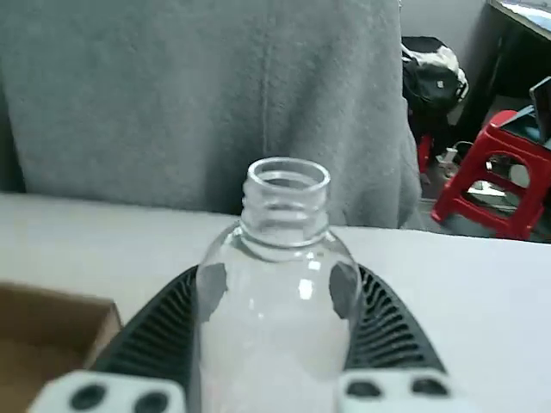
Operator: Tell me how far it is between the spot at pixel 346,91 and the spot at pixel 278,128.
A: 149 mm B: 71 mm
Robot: B
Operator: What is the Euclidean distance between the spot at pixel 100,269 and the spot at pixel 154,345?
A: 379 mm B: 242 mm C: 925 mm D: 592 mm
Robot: B
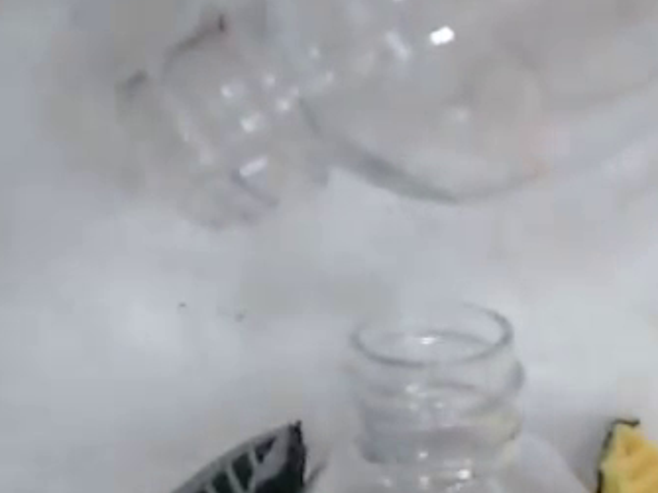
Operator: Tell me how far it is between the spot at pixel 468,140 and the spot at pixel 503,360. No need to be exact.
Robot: 30 mm
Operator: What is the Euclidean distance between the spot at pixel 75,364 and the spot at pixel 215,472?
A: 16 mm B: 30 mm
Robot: B
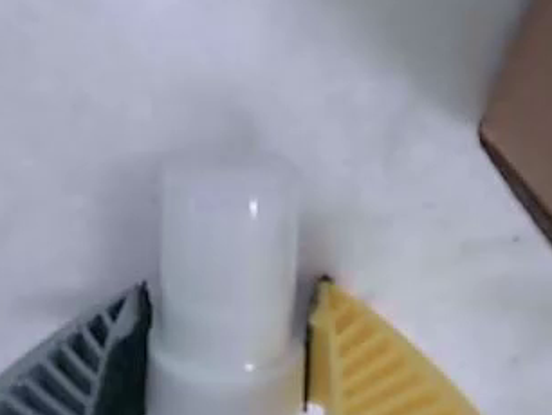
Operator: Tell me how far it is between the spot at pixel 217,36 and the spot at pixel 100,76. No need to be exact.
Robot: 17 mm
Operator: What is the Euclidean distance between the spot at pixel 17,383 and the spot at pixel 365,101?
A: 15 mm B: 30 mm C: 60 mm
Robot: C
